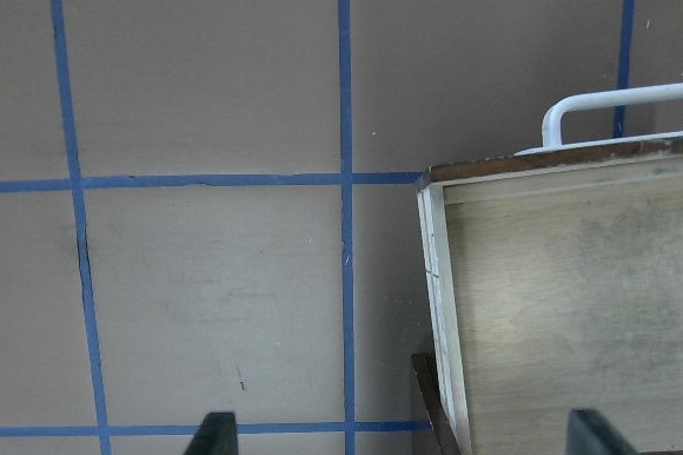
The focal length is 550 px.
> Let me know the depth of the white handle at (661, 93).
Maybe 34.2 cm.
> Left or right of the gripper: the white handle at (661, 93)?
Easy: right.
> Where is the white handle at (661, 93) vertically relative to where my hand is pointing, in the wrist camera image?
I'd say 11.5 cm up.
